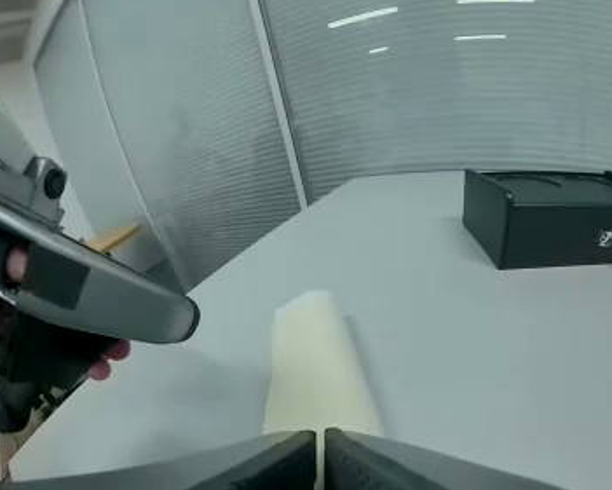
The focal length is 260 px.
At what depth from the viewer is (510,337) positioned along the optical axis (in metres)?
0.17

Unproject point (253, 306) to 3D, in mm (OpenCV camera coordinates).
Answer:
(-61, 69, 295)

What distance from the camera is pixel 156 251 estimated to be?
5.542ft

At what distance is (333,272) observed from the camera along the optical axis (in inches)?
12.76

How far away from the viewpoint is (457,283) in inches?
9.65

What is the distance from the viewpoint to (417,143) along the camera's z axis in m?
0.82

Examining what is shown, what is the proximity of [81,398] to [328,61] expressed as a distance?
105.1 centimetres

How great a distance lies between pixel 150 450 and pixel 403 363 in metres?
0.20

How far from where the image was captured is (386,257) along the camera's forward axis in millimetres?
332

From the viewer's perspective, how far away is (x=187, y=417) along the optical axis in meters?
0.17

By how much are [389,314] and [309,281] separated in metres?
0.12

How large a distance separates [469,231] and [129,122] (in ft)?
5.58

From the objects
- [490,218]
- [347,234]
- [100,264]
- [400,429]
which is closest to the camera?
[100,264]

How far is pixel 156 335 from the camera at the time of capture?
0.352ft

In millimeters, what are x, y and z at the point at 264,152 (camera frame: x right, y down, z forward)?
(-170, -381, 1089)

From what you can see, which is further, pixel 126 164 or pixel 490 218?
pixel 126 164

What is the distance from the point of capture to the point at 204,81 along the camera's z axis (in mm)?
1056

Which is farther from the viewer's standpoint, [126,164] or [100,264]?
[126,164]

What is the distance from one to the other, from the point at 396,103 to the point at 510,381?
87.4cm

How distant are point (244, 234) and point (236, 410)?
1189 mm

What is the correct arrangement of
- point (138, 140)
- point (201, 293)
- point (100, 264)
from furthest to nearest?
1. point (138, 140)
2. point (201, 293)
3. point (100, 264)

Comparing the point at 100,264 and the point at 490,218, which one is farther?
the point at 490,218

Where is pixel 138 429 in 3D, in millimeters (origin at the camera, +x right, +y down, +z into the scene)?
(-140, 142, 161)
